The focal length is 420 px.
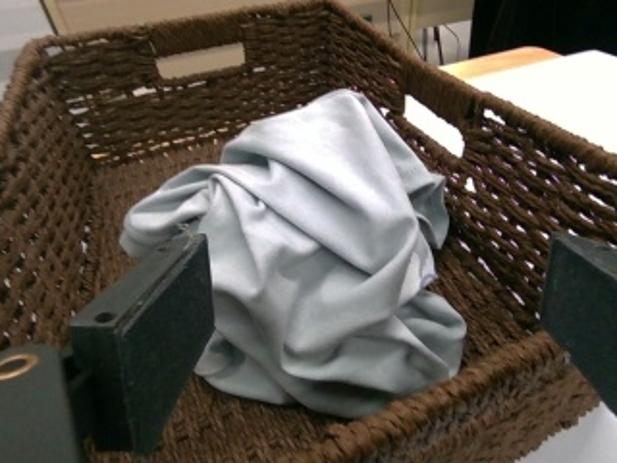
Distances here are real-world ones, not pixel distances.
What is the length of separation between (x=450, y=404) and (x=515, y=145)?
174 mm

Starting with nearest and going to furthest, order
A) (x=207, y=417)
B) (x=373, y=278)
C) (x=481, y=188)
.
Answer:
(x=373, y=278), (x=207, y=417), (x=481, y=188)

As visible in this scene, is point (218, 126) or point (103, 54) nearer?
point (103, 54)

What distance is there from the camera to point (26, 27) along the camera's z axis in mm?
1269

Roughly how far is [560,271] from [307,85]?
0.39 meters

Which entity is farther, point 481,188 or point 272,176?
point 481,188

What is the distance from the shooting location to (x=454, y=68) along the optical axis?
1.956 ft

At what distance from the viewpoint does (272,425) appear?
21.5cm

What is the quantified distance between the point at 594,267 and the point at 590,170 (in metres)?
0.15

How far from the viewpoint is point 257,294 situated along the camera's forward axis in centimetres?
18.9

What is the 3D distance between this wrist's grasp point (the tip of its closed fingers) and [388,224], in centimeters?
8.6

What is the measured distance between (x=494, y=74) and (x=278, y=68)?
1.007 ft

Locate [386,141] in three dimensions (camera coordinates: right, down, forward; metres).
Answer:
(0.046, -0.053, 0.243)

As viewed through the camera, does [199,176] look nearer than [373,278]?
No

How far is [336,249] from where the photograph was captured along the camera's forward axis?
7.74 inches

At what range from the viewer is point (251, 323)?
0.21 m

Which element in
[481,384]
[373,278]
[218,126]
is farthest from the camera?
[218,126]

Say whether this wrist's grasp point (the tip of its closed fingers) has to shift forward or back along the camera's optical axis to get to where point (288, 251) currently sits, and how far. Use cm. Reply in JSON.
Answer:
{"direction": "forward", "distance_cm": 8.3}

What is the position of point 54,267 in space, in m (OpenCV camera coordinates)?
(-0.145, 0.020, 0.247)

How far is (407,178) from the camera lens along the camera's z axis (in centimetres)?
24.7

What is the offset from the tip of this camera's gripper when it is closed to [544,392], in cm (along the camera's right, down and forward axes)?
(7.3, 5.4, 4.0)

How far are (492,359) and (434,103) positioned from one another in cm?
20.4

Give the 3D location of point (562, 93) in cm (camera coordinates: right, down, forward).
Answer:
(30.6, -16.6, 48.4)

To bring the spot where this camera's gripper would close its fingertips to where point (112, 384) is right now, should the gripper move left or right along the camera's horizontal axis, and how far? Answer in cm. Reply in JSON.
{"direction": "left", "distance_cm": 4.6}

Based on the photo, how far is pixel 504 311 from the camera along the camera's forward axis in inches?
9.95

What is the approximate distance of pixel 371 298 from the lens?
189mm

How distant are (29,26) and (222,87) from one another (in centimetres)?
122.7
